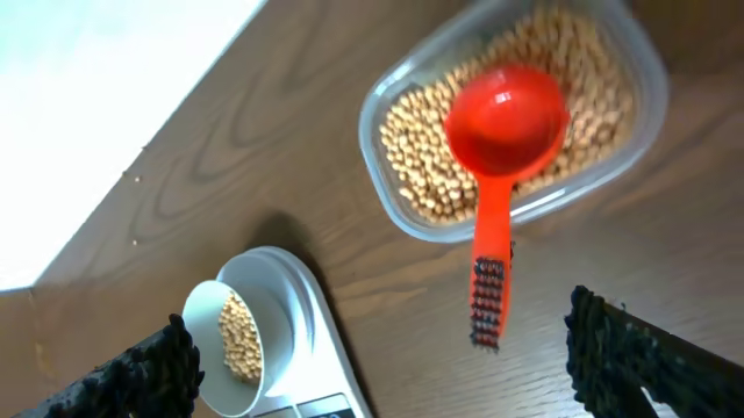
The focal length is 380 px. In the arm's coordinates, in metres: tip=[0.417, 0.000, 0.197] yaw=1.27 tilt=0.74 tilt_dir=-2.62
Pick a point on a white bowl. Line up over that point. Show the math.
White bowl: at (230, 396)
Where the gripper would land: (501, 283)
Offset right in the image ≈ -0.249 m
Offset up in the image ≈ -0.129 m
Image right, in the arm's axes = (cos(yaw), sin(yaw)) = (cos(1.27), sin(1.27)) = (0.296, 0.955)
Image up, in the arm's axes = (-sin(yaw), cos(yaw)) = (-0.955, 0.296)
Move = offset right × image right + offset up × image up = -0.249 × (0.296, 0.955) + (-0.129) × (-0.955, 0.296) = (0.049, -0.276) m
Target = tip + move = (0.417, 0.000) + (0.049, -0.276) = (0.466, -0.276) m
Distance to move = √(0.049² + (-0.276)²) = 0.280 m
Lined up before moving (within 0.02 m)? 0.280 ≥ 0.02, so no
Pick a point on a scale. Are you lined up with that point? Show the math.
Scale: at (316, 393)
Where the gripper would land: (501, 283)
Offset right in the image ≈ -0.188 m
Offset up in the image ≈ -0.127 m
Image right, in the arm's axes = (cos(yaw), sin(yaw)) = (cos(1.27), sin(1.27)) = (0.296, 0.955)
Image up, in the arm's axes = (-sin(yaw), cos(yaw)) = (-0.955, 0.296)
Move = offset right × image right + offset up × image up = -0.188 × (0.296, 0.955) + (-0.127) × (-0.955, 0.296) = (0.066, -0.217) m
Target = tip + move = (0.417, 0.000) + (0.066, -0.217) = (0.483, -0.217) m
Distance to move = √(0.066² + (-0.217)²) = 0.227 m
Lined up (within 0.02 m)? 0.227 ≥ 0.02, so no
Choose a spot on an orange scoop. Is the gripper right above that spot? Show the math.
Orange scoop: at (507, 120)
Where the gripper would land: (501, 283)
Offset right in the image ≈ -0.002 m
Offset up in the image ≈ 0.093 m
Image right, in the arm's axes = (cos(yaw), sin(yaw)) = (cos(1.27), sin(1.27)) = (0.296, 0.955)
Image up, in the arm's axes = (-sin(yaw), cos(yaw)) = (-0.955, 0.296)
Move = offset right × image right + offset up × image up = -0.002 × (0.296, 0.955) + 0.093 × (-0.955, 0.296) = (-0.089, 0.026) m
Target = tip + move = (0.417, 0.000) + (-0.089, 0.026) = (0.328, 0.026) m
Distance to move = √((-0.089)² + 0.026²) = 0.093 m
Lined up (within 0.02 m)? 0.093 ≥ 0.02, so no
